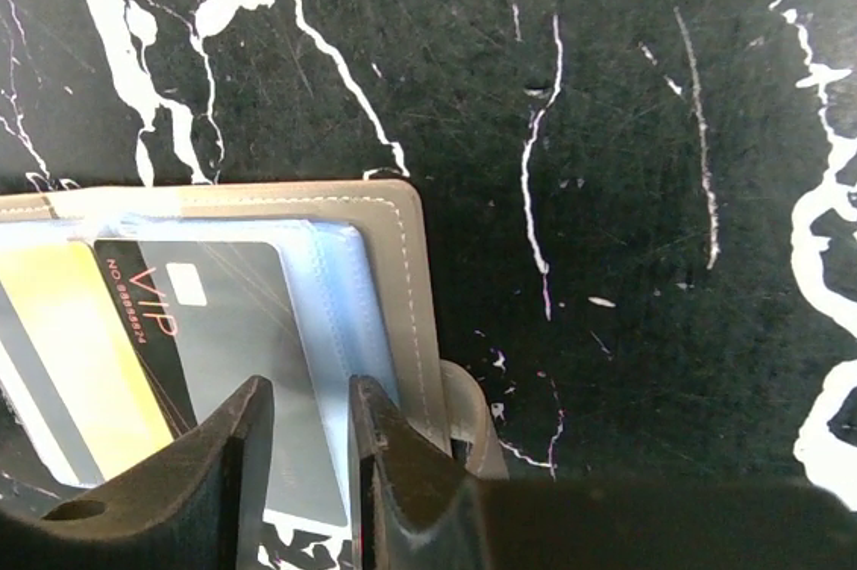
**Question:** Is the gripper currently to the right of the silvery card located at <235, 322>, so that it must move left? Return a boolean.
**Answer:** true

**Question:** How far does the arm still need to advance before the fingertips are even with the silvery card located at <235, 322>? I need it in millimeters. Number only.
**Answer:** 17

